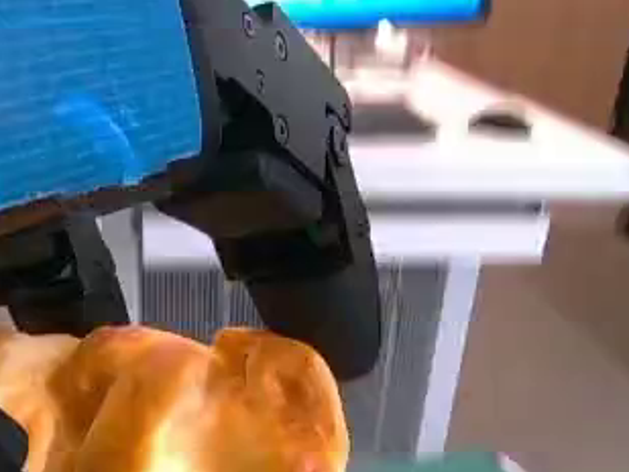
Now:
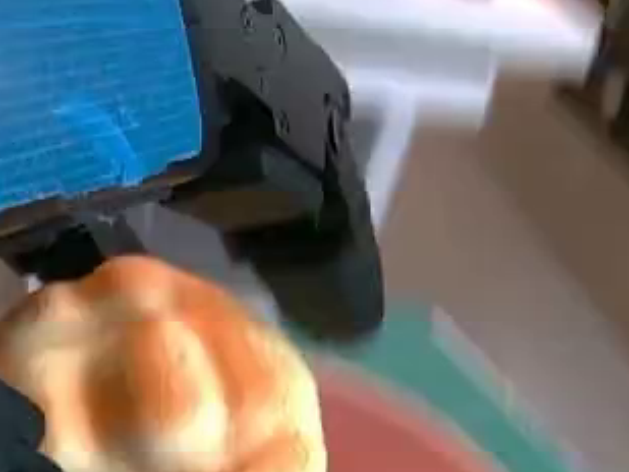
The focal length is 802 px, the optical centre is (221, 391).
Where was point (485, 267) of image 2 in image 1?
[577, 417]
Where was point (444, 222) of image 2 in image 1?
[527, 376]
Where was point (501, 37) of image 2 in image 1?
[548, 188]
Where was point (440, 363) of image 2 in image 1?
out of view
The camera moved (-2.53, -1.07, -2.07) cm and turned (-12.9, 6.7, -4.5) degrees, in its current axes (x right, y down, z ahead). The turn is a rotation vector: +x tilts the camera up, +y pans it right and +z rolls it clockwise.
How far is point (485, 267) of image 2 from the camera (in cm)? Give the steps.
Same point in image 1: (577, 417)
Lens distortion: small
Corrected for the turn = (577, 417) rotated by (12.9, -6.7, 4.5) degrees = (478, 261)
Disparity in x = 478 - 485 = -7 px, too small to triangulate
Estimated depth ~ 215.9 cm
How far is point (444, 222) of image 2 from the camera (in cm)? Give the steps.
Same point in image 1: (527, 376)
Lens distortion: small
Corrected for the turn = (527, 376) rotated by (12.9, -6.7, 4.5) degrees = (437, 216)
Disparity in x = 437 - 444 = -7 px, too small to triangulate
Estimated depth ~ 231.1 cm
